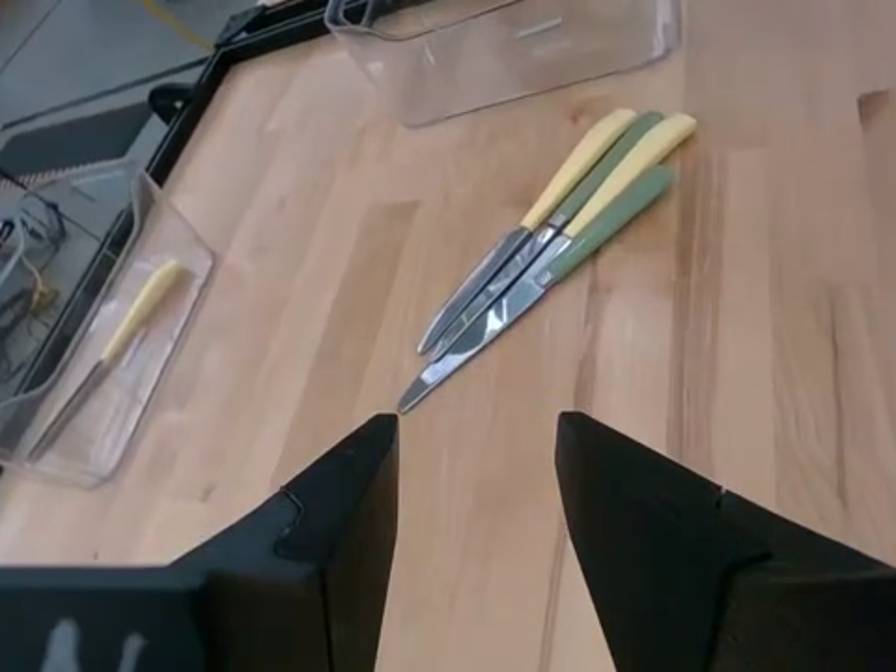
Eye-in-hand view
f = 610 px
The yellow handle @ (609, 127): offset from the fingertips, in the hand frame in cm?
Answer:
Right by 11.9 cm, up by 5.2 cm and forward by 33.9 cm.
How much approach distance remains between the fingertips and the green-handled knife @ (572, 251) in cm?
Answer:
27.4 cm.
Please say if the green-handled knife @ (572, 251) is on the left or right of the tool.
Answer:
Right.
